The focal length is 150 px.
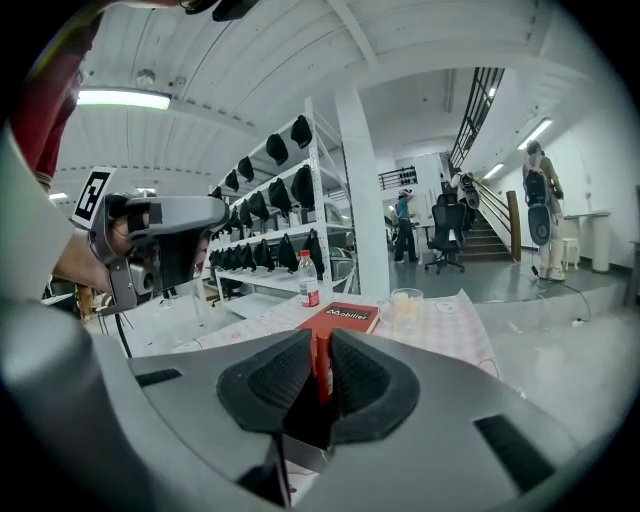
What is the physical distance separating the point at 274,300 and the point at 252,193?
1.513 m

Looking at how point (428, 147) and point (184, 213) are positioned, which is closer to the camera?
point (184, 213)

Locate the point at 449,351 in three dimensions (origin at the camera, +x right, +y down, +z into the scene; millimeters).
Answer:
(266, 201, 225)

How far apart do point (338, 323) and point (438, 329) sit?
264 millimetres

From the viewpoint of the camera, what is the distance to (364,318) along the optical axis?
381mm

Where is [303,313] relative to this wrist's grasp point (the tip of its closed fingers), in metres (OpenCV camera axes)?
(-0.060, 0.163, 0.427)

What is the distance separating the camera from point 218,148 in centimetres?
212.9

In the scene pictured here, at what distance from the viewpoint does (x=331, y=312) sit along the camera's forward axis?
442mm

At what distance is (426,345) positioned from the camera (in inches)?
10.54

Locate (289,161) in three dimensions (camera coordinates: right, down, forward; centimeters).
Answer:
(-35.8, -103.8, 149.8)

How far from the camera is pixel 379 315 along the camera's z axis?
0.410m

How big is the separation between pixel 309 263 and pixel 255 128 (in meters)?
2.747

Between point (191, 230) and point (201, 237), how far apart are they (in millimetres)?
22

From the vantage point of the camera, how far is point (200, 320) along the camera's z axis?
1.763 metres

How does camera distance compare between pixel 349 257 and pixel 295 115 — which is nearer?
pixel 349 257

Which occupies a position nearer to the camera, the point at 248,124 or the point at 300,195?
the point at 300,195

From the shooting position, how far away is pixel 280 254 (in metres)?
1.011

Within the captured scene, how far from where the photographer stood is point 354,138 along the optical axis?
3.886 feet

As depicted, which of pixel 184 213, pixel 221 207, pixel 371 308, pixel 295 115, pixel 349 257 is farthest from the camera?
pixel 295 115

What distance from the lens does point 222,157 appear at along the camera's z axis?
242.1cm

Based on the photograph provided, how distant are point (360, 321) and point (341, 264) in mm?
777

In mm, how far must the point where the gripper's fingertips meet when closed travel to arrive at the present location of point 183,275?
169

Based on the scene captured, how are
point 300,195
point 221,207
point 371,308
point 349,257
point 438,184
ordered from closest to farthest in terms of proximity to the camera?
point 221,207 < point 371,308 < point 300,195 < point 349,257 < point 438,184

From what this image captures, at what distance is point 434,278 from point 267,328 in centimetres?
221.2

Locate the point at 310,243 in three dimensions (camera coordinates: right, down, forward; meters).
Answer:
(-0.067, -0.069, 0.895)

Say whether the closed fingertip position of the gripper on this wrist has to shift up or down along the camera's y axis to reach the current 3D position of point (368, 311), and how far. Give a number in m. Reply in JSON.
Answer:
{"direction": "down", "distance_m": 0.112}

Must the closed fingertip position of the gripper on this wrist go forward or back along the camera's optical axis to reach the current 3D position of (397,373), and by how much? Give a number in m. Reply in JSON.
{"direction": "back", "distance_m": 0.054}
